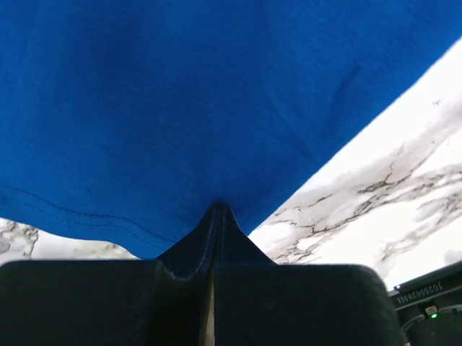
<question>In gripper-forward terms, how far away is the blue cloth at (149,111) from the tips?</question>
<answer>approximately 0.4 in</answer>
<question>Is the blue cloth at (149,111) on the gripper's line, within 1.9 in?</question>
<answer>no</answer>
